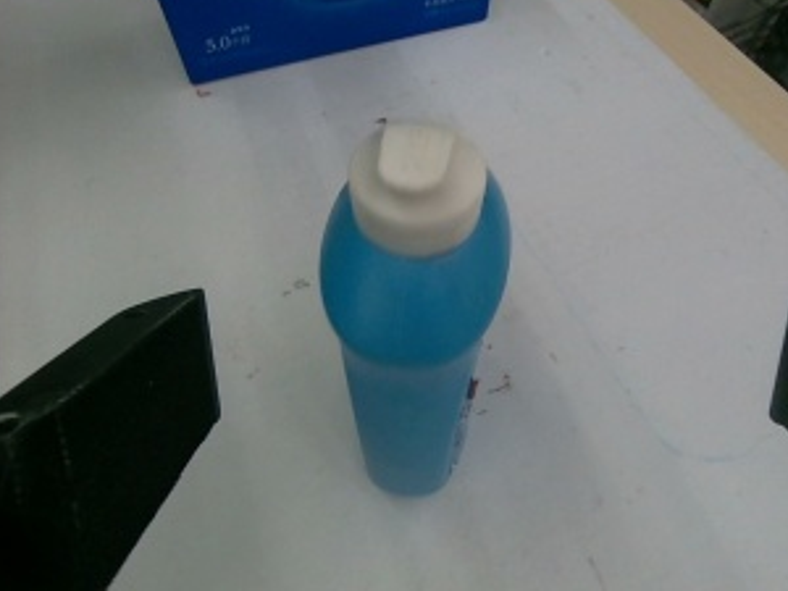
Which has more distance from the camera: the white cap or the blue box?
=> the blue box
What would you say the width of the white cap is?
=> about 1.2 inches
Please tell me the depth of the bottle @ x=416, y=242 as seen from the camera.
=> about 5.1 inches
